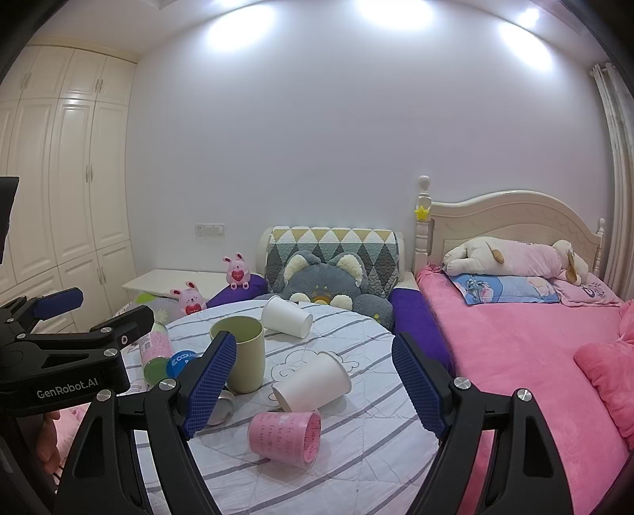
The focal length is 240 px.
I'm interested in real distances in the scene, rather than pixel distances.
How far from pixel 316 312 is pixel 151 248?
5.629ft

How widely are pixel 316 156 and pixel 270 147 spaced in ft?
0.895

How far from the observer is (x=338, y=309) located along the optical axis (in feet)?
1.932

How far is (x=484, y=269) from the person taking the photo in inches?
36.93

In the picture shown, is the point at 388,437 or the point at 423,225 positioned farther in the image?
the point at 423,225

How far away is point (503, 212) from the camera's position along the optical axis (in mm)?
1063

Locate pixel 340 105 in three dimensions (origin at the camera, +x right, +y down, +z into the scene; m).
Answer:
(0.149, -0.882, 1.087)

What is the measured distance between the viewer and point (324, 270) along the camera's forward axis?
1072 millimetres

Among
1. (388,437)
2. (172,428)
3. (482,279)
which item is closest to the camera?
(172,428)

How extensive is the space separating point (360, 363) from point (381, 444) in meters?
0.166

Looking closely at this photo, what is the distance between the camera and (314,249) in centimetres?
119.5

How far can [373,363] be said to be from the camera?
0.388m

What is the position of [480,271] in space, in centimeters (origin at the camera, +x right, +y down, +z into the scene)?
(78.0, 0.4, 94.4)

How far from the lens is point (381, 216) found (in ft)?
4.102

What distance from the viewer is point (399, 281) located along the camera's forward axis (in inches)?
44.43

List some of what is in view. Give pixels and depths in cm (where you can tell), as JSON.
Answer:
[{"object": "pink bed", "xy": [527, 348]}, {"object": "green cup", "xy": [243, 358], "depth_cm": 30.2}, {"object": "white paper cup", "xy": [312, 382], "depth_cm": 28.5}, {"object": "pink cup", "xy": [286, 439], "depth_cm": 20.1}, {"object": "cushion", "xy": [317, 277], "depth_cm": 106.2}, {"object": "striped cloth", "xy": [369, 448], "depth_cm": 22.8}]

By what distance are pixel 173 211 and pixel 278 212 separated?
0.812 meters

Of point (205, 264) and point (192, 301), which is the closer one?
point (192, 301)
